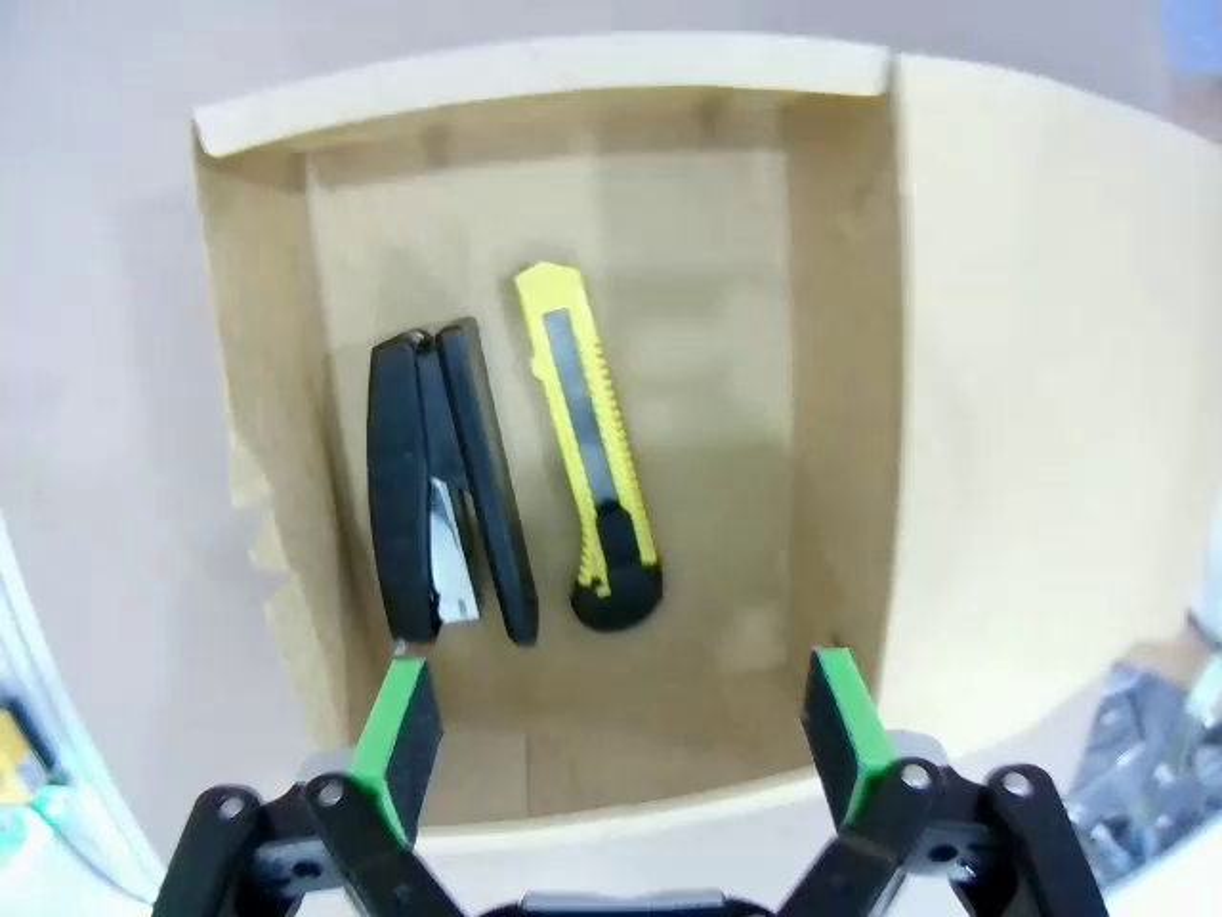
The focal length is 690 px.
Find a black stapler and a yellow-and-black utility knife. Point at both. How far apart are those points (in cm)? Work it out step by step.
Black stapler: at (445, 490), depth: about 24.2 cm
Yellow-and-black utility knife: at (587, 449), depth: about 25.2 cm
Difference across the image: about 5.2 cm
Depth difference = 25.2 - 24.2 = 1.0 cm
Straight-line distance = sqrt(difference across the image^2 + depth difference^2) = sqrt(5.2^2 + 1.0^2) = 5.3 cm
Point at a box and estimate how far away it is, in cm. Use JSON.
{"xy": [841, 383], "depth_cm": 22.1}
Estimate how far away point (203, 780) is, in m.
0.292
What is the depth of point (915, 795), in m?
0.087
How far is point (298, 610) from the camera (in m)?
0.196
